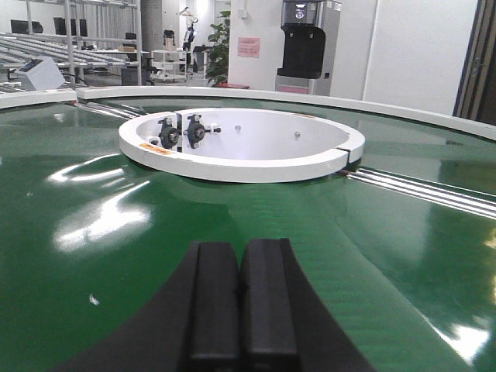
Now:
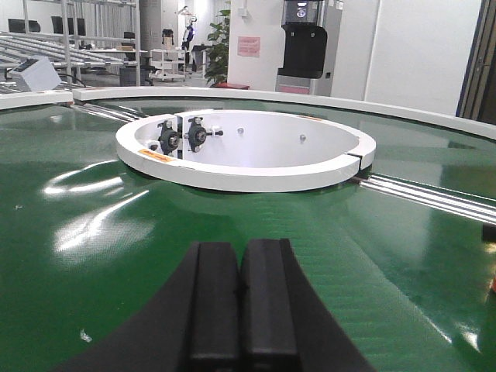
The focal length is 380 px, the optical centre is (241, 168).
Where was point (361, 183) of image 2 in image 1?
[349, 175]
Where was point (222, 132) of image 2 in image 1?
[219, 129]
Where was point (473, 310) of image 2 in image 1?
[442, 284]
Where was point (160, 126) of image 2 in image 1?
[160, 123]
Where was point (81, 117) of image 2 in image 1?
[85, 115]
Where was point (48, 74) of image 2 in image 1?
[52, 73]
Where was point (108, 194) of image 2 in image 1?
[112, 183]
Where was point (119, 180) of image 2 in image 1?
[121, 172]
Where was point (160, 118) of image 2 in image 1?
[161, 116]
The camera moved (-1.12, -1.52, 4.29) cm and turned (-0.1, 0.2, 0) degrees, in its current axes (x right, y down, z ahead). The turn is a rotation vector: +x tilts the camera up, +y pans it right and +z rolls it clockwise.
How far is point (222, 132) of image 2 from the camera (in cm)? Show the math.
In image 1: (219, 129)
Lens distortion: small
With the camera's turn undone = (219, 129) rotated by (0.1, -0.2, 0) degrees = (218, 128)
Disparity in x = 218 - 222 = -4 px, too small to triangulate
Depth by eye ≈ 115.0 cm
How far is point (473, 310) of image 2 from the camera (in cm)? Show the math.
In image 1: (442, 284)
Lens distortion: small
With the camera's turn undone = (442, 284) rotated by (0.1, -0.2, 0) degrees = (440, 283)
Disparity in x = 440 - 473 = -33 px
Pixels from centre = 440 - 241 = 199 px
Depth = (focal length × move right - pixels from centre × move ahead) / disparity = (380 × (-1.12) - 199 × 4.29) / (-33) = (-425.6 - 853.71) / (-33) = -1279.31 / (-33) = 38.8 cm
